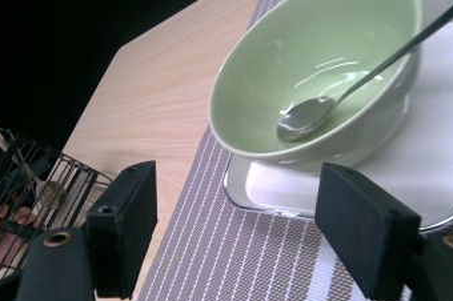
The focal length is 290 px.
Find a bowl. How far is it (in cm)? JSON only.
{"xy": [317, 41], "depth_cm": 19.9}
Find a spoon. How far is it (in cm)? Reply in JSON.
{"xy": [308, 113], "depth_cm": 20.2}
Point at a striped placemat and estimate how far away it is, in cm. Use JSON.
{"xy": [247, 264], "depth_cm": 20.2}
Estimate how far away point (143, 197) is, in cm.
8.5
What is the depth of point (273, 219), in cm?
20.4
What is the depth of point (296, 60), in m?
0.211
